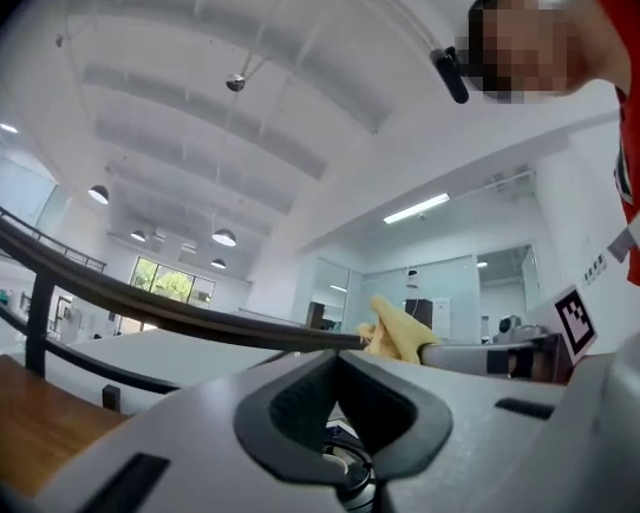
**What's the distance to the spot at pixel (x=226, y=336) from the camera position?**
Approximately 0.43 m

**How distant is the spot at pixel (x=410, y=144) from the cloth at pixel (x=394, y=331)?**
Approximately 2.14 m

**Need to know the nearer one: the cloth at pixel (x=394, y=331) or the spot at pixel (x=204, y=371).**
The cloth at pixel (x=394, y=331)

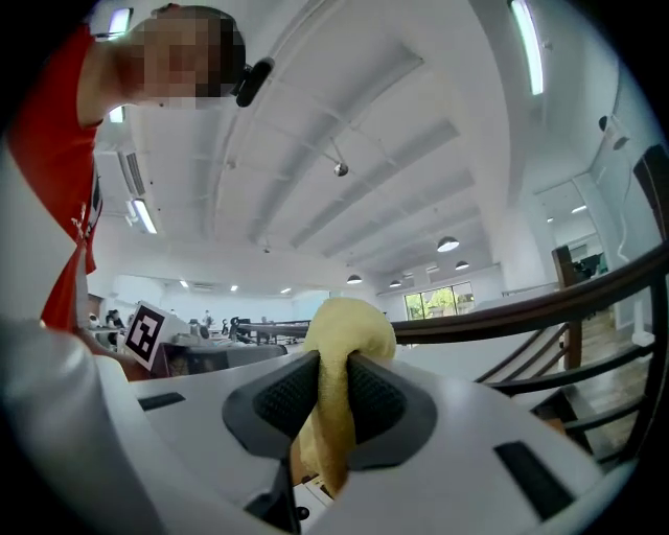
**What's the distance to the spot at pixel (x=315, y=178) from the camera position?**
Approximately 2.93 m

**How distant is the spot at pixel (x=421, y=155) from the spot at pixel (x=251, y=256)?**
Approximately 5.05 m

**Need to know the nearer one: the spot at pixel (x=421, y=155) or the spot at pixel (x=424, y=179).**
The spot at pixel (x=421, y=155)

